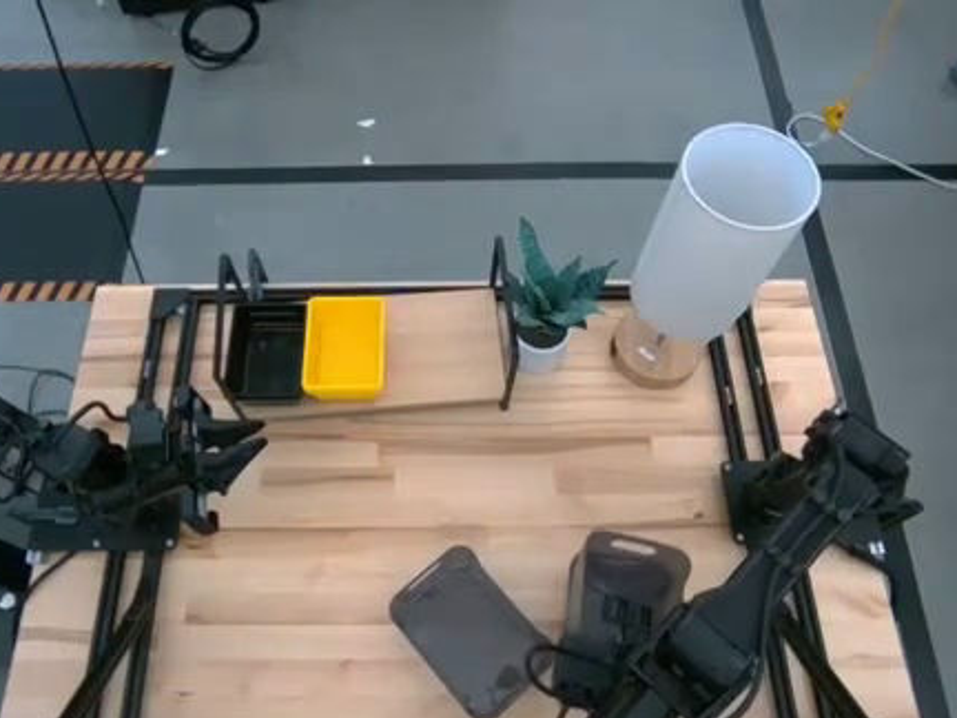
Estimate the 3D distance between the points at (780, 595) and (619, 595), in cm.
20.8
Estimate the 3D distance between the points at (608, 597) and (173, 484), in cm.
49.4
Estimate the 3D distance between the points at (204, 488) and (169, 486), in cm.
4.7
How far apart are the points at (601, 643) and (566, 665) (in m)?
0.042
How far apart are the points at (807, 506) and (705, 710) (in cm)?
19.2
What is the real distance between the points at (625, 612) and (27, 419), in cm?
72.1
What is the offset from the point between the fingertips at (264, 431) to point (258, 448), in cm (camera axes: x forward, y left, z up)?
-0.9, 0.5, -1.9
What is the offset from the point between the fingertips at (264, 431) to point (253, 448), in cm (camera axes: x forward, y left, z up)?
-1.3, 0.9, -1.9
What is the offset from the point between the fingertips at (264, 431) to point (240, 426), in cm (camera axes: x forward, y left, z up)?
0.4, 2.9, 0.5
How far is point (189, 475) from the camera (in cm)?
76.3
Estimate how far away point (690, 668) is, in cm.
57.8
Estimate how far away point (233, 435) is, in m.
0.815
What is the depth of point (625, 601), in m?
0.762
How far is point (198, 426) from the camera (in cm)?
79.2
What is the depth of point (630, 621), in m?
0.752
